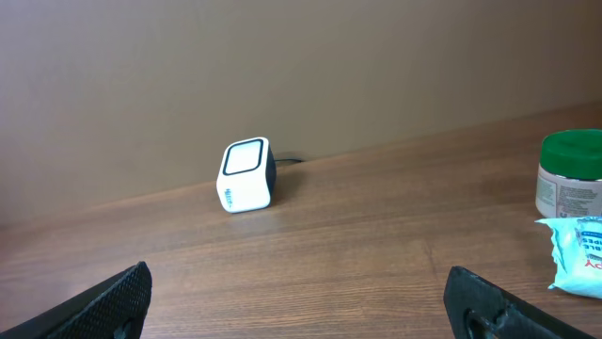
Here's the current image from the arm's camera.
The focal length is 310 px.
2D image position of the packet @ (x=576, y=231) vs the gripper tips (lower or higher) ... higher
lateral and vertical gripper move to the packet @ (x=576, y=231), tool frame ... 243 millimeters right, 89 millimeters down
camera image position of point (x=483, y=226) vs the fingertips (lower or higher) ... higher
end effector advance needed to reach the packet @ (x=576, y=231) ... 148 millimeters
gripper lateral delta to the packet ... 243 millimeters right
